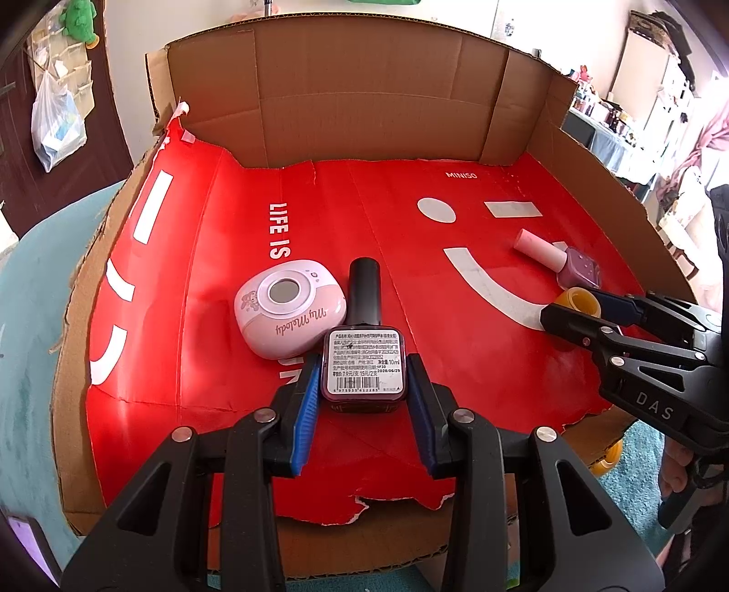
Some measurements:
Prompt: 0.023 metres of clearance, enough for the pink round gadget at (292, 303)?
(A) No
(B) Yes
Response: (A)

Prompt: I need to know which of the pink round gadget at (292, 303) and the cardboard tray is farther from the camera.
(A) the pink round gadget
(B) the cardboard tray
Response: (B)

Prompt: how far away is the pink round gadget at (292, 303) from the cardboard tray at (287, 89)
(A) 0.041 metres
(B) 0.171 metres
(C) 0.083 metres
Response: (B)

